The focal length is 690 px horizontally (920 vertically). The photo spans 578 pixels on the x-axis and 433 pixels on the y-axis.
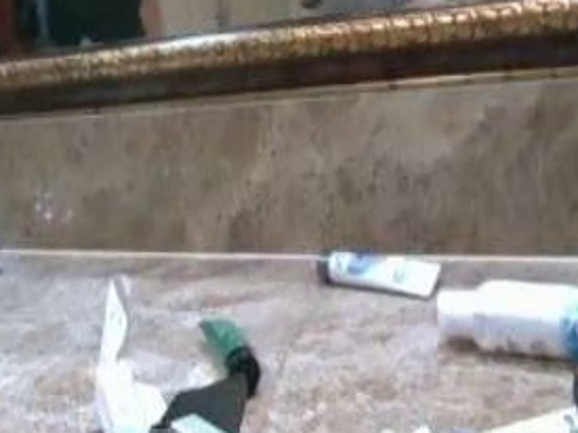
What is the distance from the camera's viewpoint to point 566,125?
555 millimetres

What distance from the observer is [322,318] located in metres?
0.58

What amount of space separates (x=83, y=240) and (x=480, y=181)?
459 millimetres

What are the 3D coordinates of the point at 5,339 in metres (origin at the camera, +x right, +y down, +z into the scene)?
(-0.255, 0.083, 0.668)

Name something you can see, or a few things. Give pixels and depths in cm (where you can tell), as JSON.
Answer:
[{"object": "white tube", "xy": [534, 318], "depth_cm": 45.4}, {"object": "packet", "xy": [114, 360]}]

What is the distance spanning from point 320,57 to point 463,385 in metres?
0.28

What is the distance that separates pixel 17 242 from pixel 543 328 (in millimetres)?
640

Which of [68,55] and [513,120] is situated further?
[68,55]

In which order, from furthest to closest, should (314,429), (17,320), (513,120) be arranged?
(17,320) → (513,120) → (314,429)

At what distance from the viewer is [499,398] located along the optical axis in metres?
0.44

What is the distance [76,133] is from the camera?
78.9cm

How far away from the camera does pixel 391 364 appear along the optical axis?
503 millimetres

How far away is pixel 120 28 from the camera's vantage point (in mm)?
1908

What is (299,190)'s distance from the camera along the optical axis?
681mm

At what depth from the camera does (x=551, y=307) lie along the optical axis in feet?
1.47

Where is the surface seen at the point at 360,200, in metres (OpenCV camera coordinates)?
(0.070, -0.012, 0.654)

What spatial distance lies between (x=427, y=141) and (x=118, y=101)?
13.42 inches

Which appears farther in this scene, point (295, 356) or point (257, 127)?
point (257, 127)
